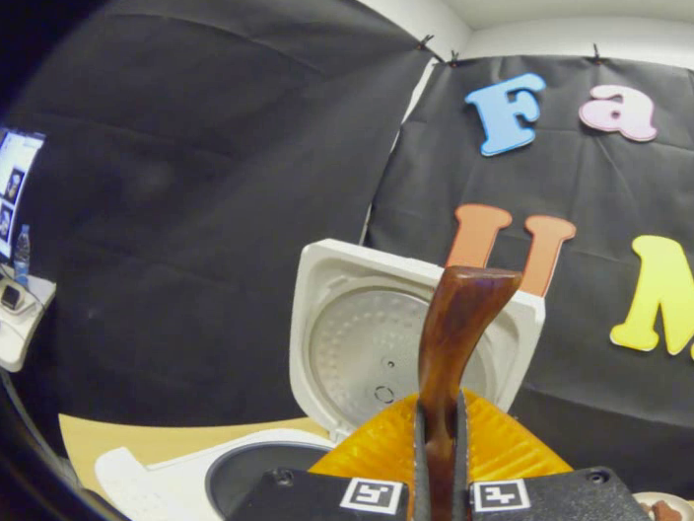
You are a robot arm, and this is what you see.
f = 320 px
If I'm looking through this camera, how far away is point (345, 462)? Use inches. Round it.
3 inches.
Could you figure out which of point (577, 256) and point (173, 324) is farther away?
Point (173, 324).
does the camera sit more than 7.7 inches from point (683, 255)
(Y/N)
Y.
